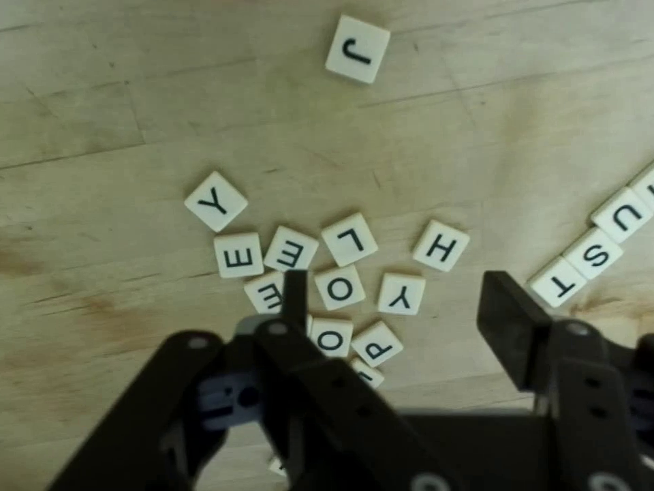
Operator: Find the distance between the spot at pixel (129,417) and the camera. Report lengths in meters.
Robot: 0.089 meters.
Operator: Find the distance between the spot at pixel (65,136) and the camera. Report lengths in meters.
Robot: 0.188 meters.
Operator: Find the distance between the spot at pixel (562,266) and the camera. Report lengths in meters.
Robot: 0.225 meters.
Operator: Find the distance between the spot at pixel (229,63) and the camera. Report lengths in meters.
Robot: 0.182 meters.
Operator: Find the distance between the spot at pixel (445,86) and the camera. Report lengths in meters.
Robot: 0.192 meters.
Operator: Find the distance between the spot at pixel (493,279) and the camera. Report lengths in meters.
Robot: 0.160 meters.
